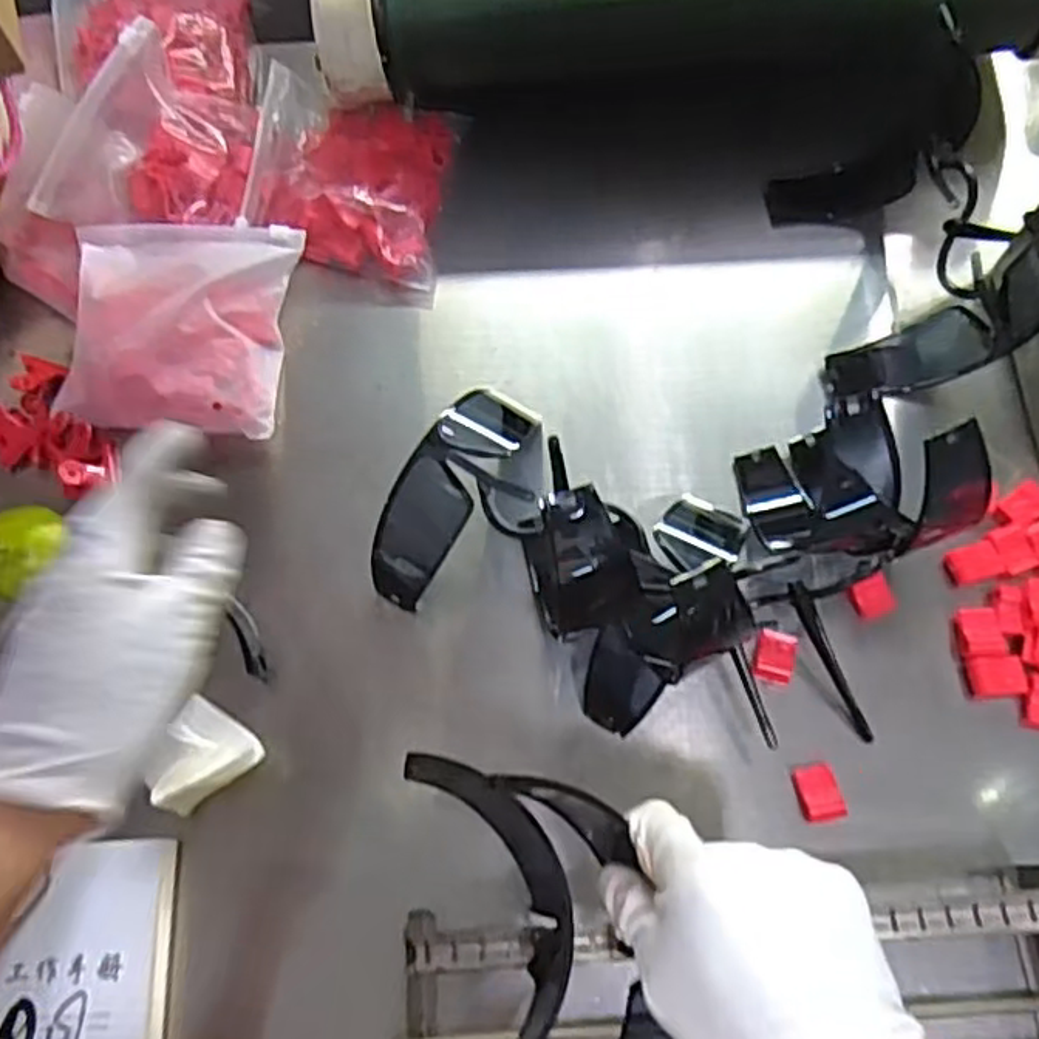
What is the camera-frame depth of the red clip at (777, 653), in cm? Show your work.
Opposite edges: (772, 629), (772, 684)
Real span across the view: about 3.0 cm
Apparent span = 684 - 629 = 55 px
Focal length: about 910 px
Depth = focal length * real span / apparent span = 910 * 3.0 / 55 = 49.6 cm
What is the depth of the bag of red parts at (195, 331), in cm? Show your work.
Opposite edges: (56, 407), (303, 233)
Real span across the view: about 19.1 cm
Apparent span = sqrt((303 - 56)^2 + (407 - 233)^2) = 302 px
Depth = focal length * real span / apparent span = 910 * 19.1 / 302 = 57.6 cm
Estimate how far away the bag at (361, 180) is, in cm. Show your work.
Opposite edges: (262, 56), (428, 304)
Real span across the view: about 20.3 cm
Apparent span = sqrt((428 - 262)^2 + (304 - 56)^2) = 298 px
Depth = focal length * real span / apparent span = 910 * 20.3 / 298 = 62.0 cm
